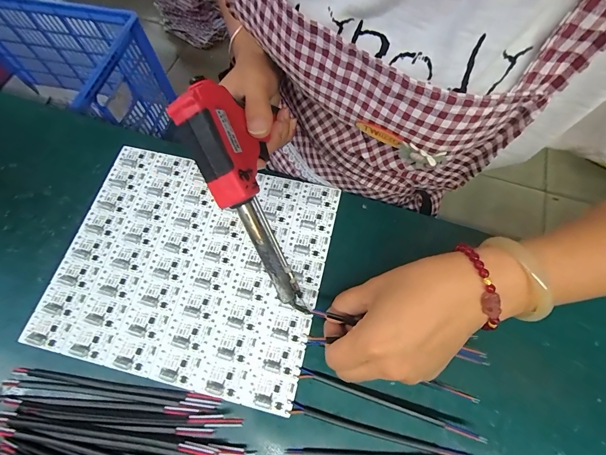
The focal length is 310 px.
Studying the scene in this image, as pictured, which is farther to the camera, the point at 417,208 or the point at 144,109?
the point at 144,109

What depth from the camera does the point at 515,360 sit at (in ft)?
0.837

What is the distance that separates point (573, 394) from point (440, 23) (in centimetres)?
29.5

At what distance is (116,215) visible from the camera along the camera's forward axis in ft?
1.030

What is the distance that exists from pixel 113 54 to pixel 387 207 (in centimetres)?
91.5

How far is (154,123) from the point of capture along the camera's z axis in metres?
1.082

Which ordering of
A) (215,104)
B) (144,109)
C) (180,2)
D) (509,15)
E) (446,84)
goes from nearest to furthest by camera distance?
(509,15) → (446,84) → (215,104) → (144,109) → (180,2)

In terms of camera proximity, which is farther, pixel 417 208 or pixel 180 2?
pixel 180 2

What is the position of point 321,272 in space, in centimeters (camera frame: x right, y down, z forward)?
(1.8, 4.1, 28.6)

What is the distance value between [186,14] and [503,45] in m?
1.506

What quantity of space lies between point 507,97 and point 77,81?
4.885 ft

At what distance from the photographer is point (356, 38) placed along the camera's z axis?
0.697 ft

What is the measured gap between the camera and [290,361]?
10.25 inches

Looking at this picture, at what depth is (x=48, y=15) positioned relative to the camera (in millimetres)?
962

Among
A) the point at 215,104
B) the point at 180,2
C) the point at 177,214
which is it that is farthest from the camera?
the point at 180,2

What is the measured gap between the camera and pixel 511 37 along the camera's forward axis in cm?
16.1

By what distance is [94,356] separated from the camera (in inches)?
10.50

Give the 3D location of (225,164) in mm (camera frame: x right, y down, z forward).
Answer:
(-53, -44, 215)

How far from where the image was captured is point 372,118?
0.236 meters

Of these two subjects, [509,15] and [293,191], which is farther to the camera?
[293,191]

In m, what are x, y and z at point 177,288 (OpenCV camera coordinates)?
(-0.114, 0.055, 0.287)

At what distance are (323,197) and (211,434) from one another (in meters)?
0.221

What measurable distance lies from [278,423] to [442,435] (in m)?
0.127
